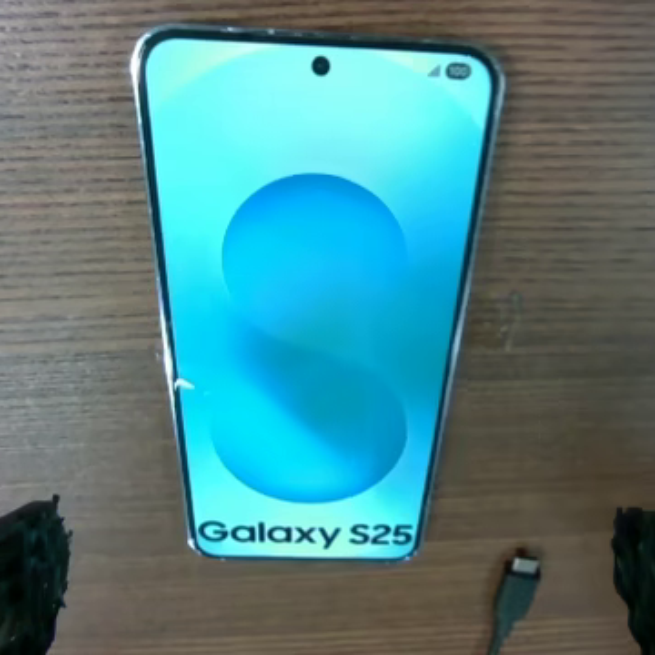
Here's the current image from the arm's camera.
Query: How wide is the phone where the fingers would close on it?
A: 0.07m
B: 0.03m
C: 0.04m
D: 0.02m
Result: A
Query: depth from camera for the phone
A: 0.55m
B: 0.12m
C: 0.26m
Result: B
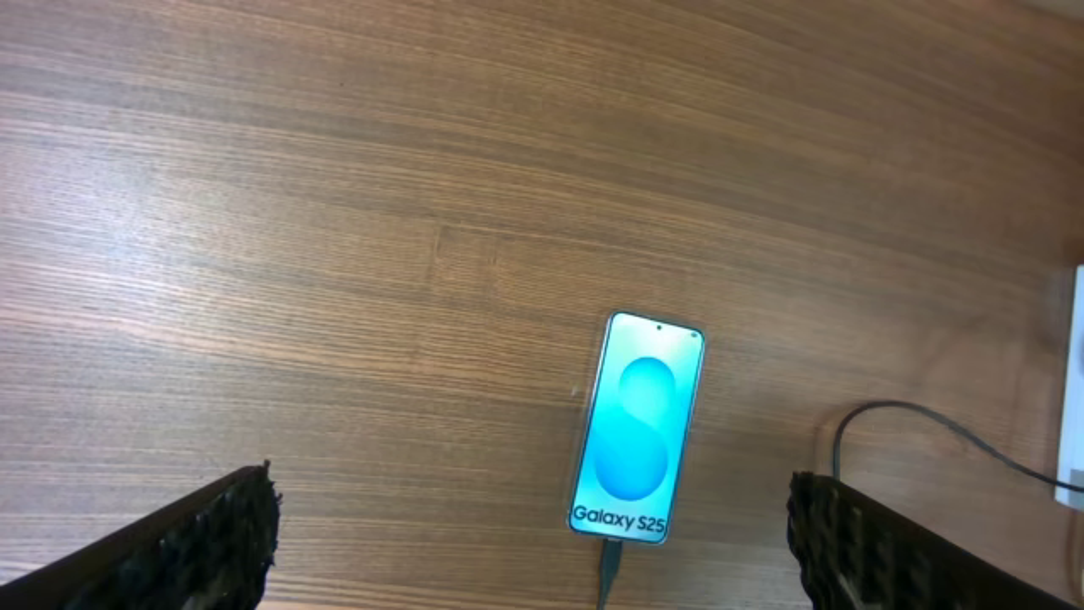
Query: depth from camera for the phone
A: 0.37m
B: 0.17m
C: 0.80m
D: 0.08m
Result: A
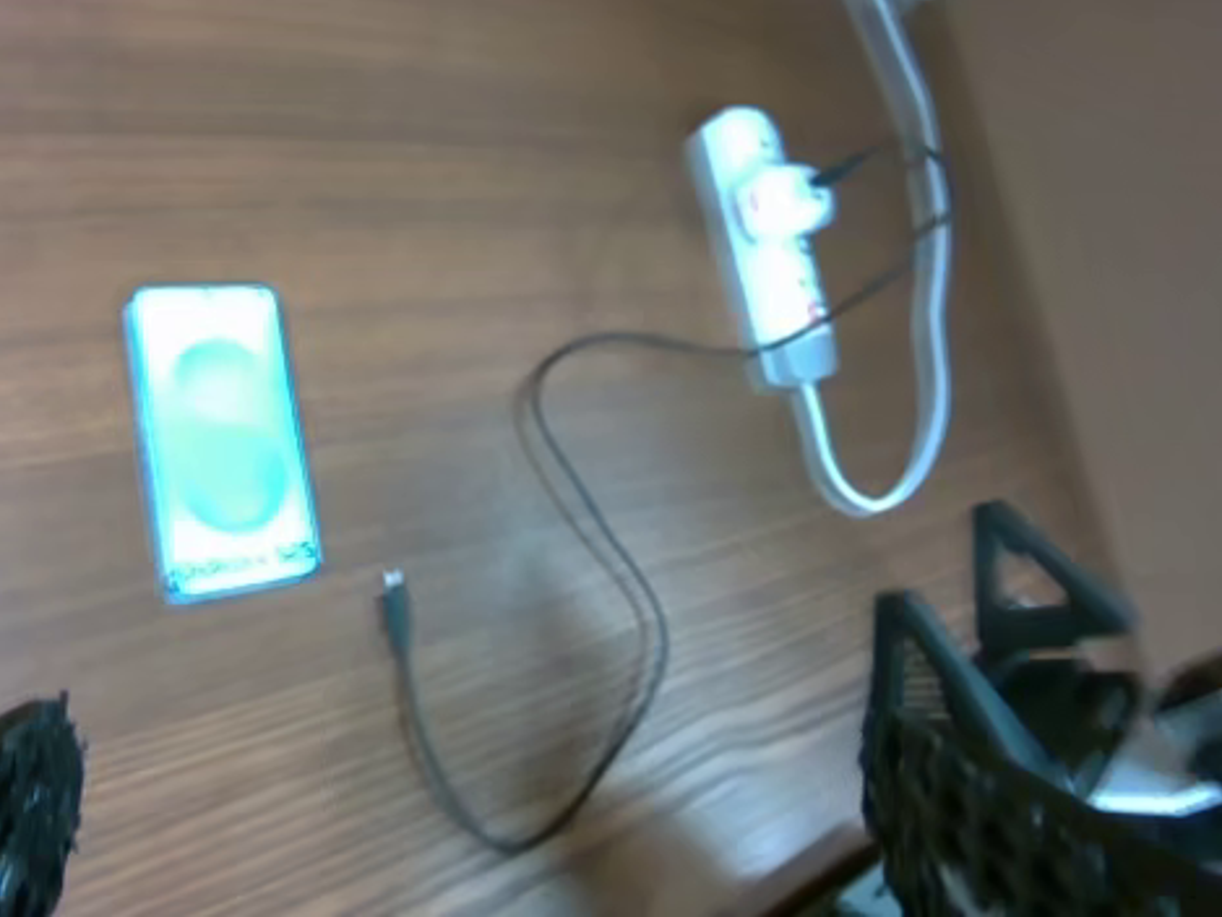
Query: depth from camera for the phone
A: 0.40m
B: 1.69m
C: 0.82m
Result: A
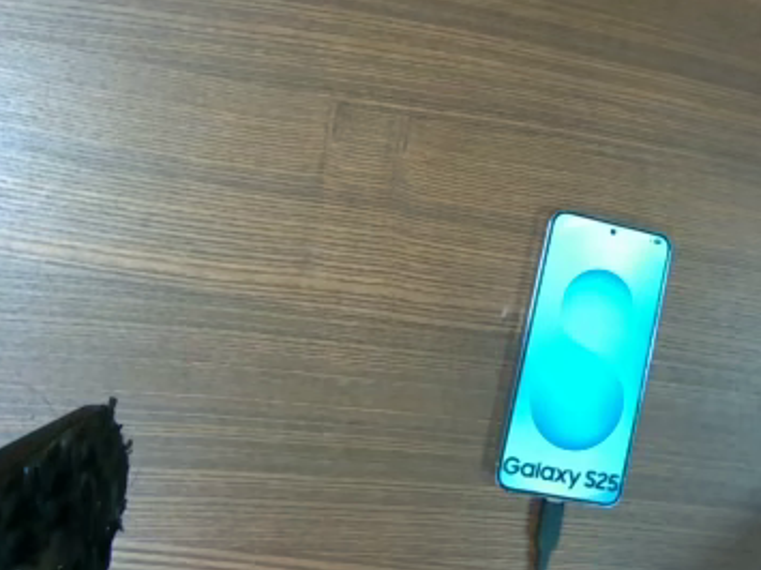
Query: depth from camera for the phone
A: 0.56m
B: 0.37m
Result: B
